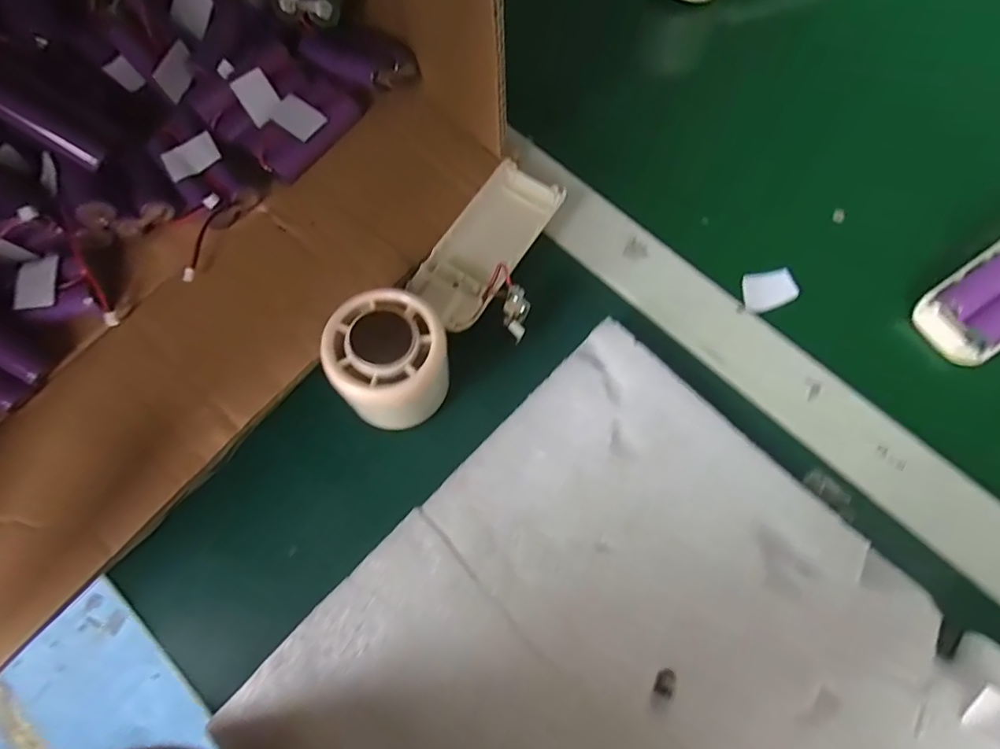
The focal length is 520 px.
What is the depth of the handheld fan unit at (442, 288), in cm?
27.0
